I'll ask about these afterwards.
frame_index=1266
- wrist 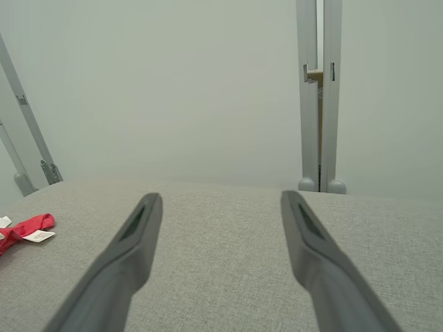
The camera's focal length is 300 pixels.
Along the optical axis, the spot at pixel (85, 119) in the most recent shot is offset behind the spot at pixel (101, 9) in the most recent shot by 0.208 m.
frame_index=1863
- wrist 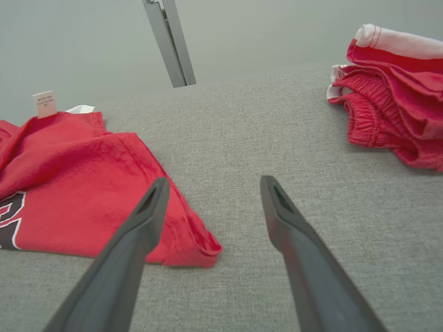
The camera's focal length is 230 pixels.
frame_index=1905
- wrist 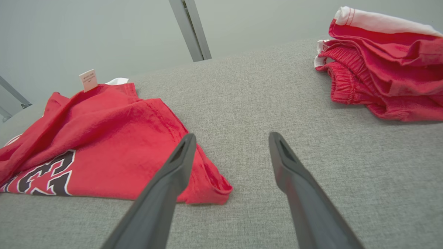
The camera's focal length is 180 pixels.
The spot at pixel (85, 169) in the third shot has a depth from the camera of 0.217 m.
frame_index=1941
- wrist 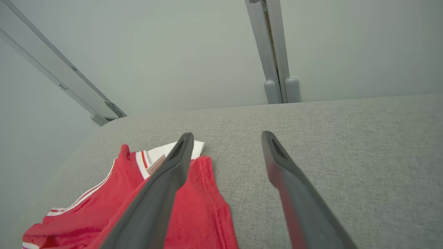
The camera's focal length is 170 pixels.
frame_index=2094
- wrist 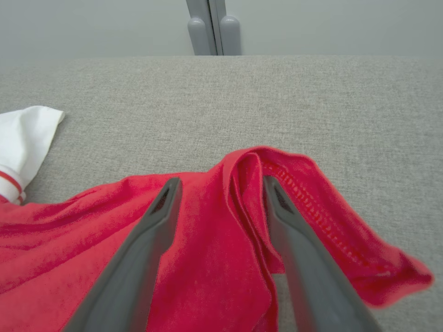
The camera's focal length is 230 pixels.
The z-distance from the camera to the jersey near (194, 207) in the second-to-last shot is 0.190 m.
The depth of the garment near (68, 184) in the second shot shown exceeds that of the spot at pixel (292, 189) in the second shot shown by 0.034 m.
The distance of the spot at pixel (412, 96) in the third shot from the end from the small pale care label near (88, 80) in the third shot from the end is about 0.412 m.
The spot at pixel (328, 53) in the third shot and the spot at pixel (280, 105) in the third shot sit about 0.088 m from each other.
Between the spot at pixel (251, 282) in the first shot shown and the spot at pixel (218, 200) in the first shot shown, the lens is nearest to the spot at pixel (251, 282) in the first shot shown.
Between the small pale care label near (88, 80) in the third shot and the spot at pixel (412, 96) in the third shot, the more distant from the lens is the small pale care label near (88, 80) in the third shot.
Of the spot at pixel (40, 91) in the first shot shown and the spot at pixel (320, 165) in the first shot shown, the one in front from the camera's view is the spot at pixel (320, 165) in the first shot shown.
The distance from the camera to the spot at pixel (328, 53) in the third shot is 0.221 m.
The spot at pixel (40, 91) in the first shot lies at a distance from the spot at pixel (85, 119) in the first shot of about 0.209 m.
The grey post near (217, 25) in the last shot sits 0.474 m from the camera.
